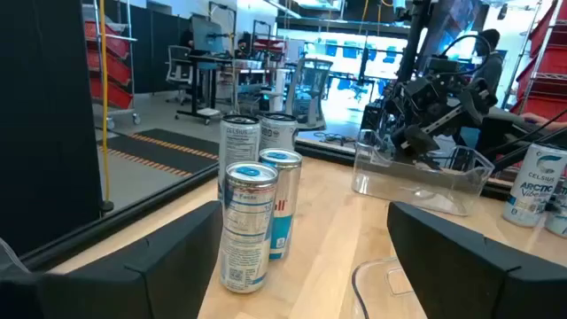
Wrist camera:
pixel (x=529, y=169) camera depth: 54 cm
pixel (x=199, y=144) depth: 303 cm
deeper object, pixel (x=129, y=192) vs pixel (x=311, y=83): pixel (x=311, y=83)
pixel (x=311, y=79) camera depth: 226 cm
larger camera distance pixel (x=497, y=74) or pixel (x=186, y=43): pixel (x=186, y=43)
